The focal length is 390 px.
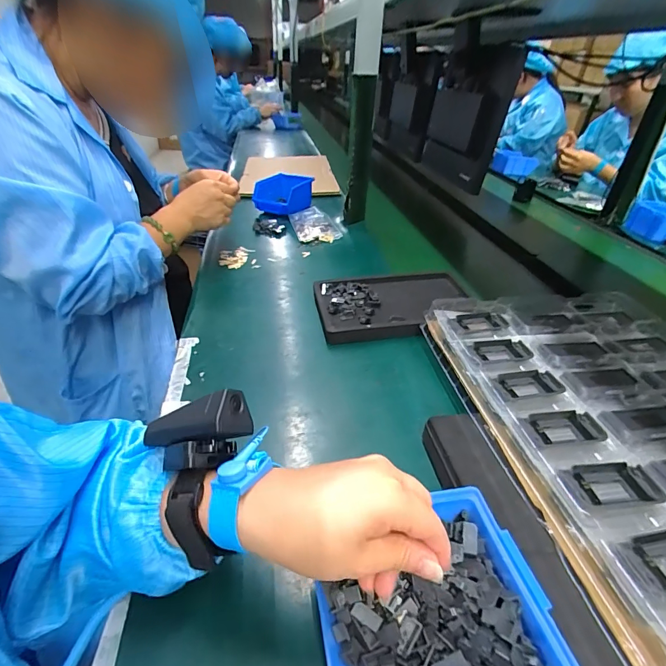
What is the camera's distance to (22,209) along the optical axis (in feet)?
1.56

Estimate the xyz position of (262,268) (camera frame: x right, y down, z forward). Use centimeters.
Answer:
(-13.3, -12.3, 74.4)

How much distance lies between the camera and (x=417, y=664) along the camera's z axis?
248 mm

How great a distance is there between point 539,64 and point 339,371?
2.27 m

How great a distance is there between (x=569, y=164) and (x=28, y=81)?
62.89 inches

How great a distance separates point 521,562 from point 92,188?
672 mm

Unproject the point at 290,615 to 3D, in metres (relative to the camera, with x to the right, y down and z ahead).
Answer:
(-0.031, 0.208, 0.289)

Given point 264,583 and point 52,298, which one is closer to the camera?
point 264,583

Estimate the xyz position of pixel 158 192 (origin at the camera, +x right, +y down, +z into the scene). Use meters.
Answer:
(-0.354, -0.284, 0.794)

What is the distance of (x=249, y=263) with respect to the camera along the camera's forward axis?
0.75 meters

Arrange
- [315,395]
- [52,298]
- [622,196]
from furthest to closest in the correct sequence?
[622,196], [52,298], [315,395]

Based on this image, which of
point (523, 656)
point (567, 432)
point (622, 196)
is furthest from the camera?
point (622, 196)

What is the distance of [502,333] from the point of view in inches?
19.15

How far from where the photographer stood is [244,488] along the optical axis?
0.724ft

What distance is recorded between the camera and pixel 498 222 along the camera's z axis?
131.8cm

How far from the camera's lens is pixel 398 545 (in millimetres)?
228

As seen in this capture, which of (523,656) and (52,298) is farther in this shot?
(52,298)

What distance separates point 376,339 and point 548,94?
219.6cm

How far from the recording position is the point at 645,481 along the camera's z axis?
323 mm

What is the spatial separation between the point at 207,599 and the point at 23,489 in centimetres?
15.2

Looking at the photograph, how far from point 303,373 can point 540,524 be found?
0.30 m

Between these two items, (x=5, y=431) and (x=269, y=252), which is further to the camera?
(x=269, y=252)

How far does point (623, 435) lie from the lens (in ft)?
1.19
